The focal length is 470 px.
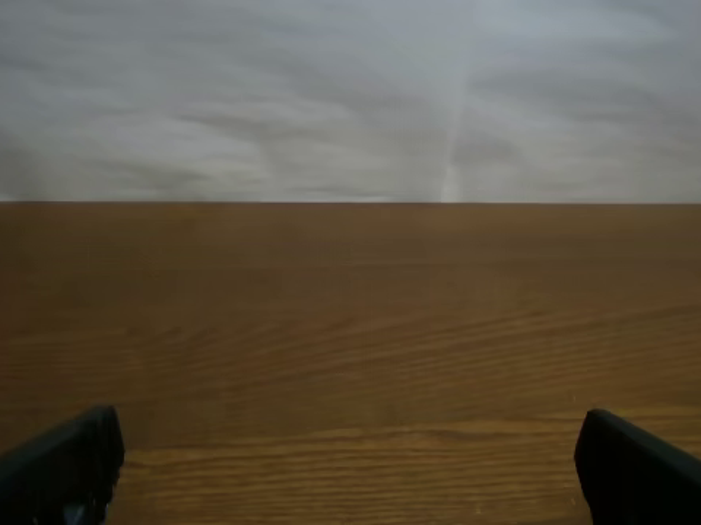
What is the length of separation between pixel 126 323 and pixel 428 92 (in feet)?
1.449

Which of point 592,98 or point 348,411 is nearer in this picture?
point 348,411

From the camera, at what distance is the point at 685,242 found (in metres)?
0.624

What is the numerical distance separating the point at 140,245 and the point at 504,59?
0.490 metres

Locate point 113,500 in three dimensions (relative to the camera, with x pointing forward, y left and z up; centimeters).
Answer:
(26.1, 13.3, -13.4)

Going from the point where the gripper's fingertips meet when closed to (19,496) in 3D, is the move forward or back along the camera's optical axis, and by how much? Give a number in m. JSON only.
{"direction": "back", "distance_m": 0.026}

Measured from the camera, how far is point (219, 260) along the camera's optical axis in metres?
0.499

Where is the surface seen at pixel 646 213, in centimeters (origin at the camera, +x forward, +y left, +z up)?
(70.4, -44.0, 7.3)

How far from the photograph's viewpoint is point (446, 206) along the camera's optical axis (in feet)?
2.200

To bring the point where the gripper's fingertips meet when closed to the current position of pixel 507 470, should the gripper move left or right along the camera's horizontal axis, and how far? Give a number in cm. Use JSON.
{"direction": "right", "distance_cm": 10.0}

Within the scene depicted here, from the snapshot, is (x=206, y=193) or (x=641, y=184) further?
(x=641, y=184)

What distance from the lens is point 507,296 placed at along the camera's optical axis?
1.561 ft

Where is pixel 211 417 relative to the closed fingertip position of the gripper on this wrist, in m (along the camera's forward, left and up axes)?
(0.221, 0.093, -0.069)

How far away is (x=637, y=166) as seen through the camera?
698 mm

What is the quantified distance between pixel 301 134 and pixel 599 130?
0.414 meters

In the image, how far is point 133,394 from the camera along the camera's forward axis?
0.331m

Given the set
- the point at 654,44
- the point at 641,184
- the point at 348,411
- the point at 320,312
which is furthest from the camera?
the point at 641,184

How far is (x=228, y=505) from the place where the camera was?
0.865 feet

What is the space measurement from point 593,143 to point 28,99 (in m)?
0.728

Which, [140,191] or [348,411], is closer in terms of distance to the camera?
[348,411]

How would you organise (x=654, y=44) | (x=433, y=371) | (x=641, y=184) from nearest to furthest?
(x=433, y=371), (x=654, y=44), (x=641, y=184)

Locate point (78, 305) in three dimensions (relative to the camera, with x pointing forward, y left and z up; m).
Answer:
(0.414, 0.242, -0.038)

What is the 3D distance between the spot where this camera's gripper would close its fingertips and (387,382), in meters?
0.269

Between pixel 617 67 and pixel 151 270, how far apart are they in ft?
2.052

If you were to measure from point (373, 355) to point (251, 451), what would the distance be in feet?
0.418

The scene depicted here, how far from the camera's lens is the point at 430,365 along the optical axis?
1.242ft

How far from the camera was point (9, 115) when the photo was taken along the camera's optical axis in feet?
1.781
